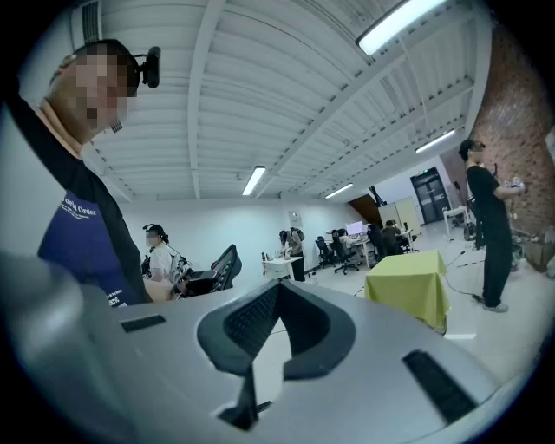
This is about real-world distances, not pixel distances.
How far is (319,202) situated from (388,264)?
4332 millimetres

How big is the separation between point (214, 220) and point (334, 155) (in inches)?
134.40

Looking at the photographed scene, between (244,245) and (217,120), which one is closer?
(217,120)

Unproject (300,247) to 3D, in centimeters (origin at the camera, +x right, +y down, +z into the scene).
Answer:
(52.1, 67.7, 311.2)

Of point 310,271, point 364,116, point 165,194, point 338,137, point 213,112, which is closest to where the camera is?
point 213,112

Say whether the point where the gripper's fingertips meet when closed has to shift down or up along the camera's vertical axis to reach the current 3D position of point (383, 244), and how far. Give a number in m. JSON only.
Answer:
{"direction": "down", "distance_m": 0.429}

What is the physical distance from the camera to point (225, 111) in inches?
51.98

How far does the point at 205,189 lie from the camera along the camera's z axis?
10.335 feet

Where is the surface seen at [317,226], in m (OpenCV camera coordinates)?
(1.444, 0.263, 4.755)

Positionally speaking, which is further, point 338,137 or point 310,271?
point 310,271

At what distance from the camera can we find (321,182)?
4.256m

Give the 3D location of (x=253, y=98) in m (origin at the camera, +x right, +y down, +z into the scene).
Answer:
(-0.307, -1.470, 1.235)

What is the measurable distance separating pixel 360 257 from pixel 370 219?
4.376 meters

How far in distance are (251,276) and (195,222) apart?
6.642 ft

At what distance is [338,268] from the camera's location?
10.945 ft

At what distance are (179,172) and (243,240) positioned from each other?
88.63 inches

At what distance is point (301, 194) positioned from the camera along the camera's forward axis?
4.788m

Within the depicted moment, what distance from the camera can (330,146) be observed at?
239.5 centimetres

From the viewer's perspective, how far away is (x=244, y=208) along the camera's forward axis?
12.251ft

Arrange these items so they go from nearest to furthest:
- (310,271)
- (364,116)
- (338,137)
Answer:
1. (364,116)
2. (338,137)
3. (310,271)

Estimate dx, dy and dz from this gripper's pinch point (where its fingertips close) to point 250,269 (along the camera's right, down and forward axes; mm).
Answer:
(-764, 1275, 3234)

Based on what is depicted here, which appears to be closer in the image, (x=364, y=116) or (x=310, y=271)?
(x=364, y=116)

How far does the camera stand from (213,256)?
3033 millimetres

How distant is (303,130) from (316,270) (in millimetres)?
3892

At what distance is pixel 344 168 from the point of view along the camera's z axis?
349.0cm

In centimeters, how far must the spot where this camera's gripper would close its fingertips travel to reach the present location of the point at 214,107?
198.5

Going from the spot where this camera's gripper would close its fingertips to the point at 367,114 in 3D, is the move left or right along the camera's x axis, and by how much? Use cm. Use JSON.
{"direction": "right", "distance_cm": 147.2}
